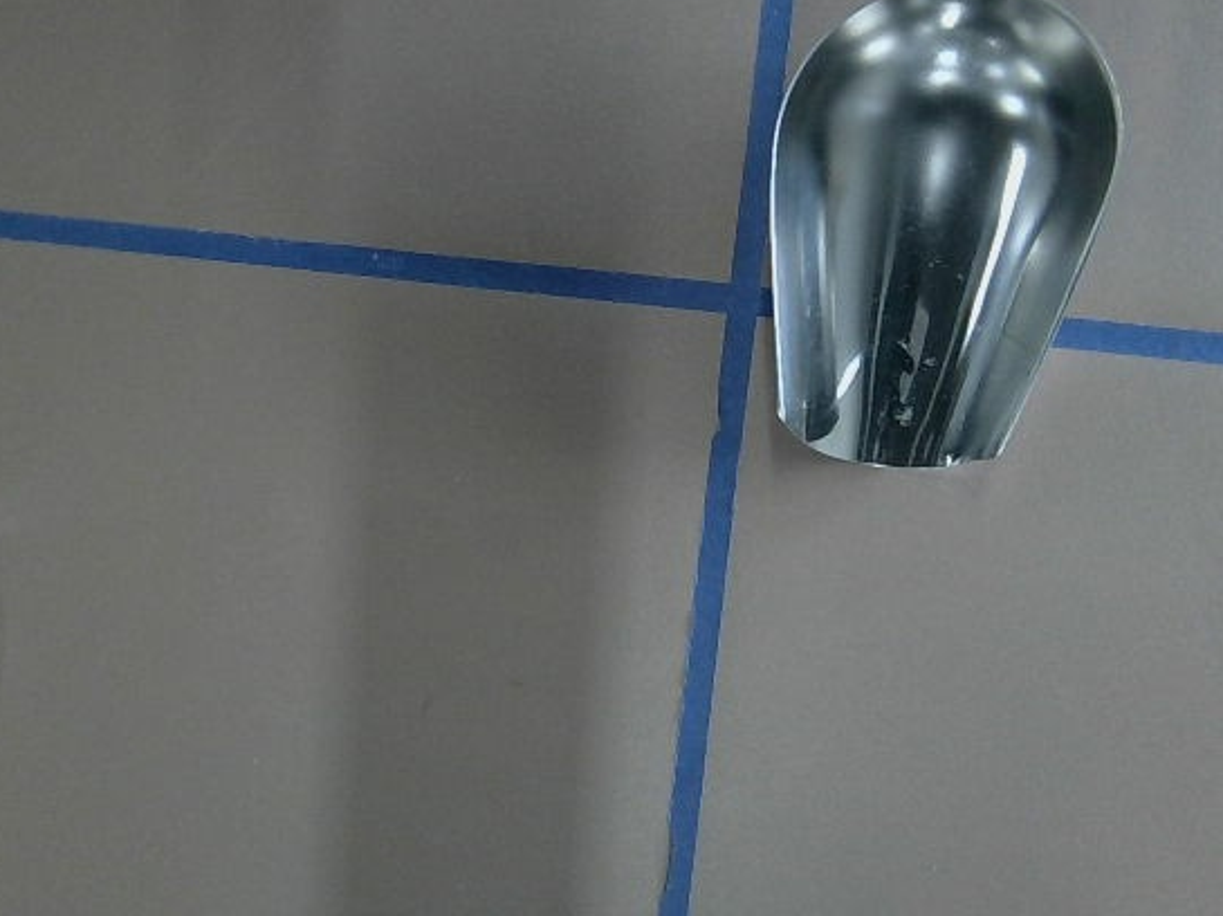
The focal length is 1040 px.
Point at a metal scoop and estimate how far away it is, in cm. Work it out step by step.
Location: (948, 135)
Opposite edges: (783, 104), (1104, 199)
Apparent size = √((1104 - 783)² + (199 - 104)²) = 335 px
True size ≈ 9.5 cm
Distance from the camera = focal length · true size / apparent size = 1040 · 9.5 / 335 = 29.5 cm
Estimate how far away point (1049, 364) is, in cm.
33.7
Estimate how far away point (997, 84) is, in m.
0.293
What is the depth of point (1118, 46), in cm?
33.0
